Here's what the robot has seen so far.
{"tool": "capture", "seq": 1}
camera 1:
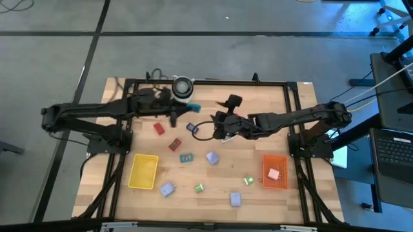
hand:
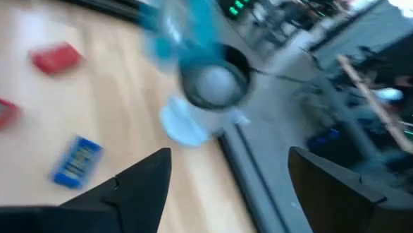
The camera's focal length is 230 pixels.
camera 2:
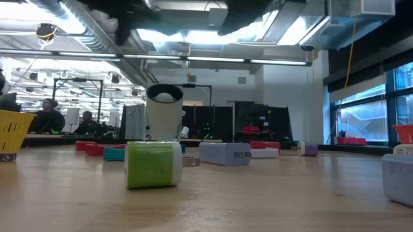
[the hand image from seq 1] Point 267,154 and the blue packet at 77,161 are 2.1 metres apart.
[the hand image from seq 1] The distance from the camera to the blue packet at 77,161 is 0.3 metres.
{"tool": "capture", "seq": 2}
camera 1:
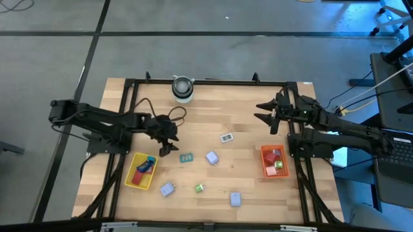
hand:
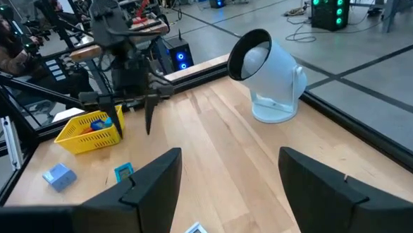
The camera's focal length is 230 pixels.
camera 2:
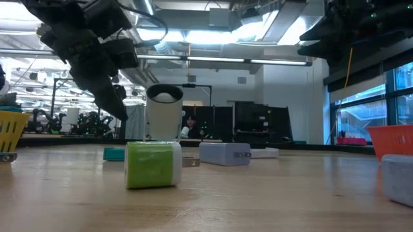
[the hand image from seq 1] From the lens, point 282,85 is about 3.4 metres away.
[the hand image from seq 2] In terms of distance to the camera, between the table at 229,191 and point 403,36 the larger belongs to point 403,36.
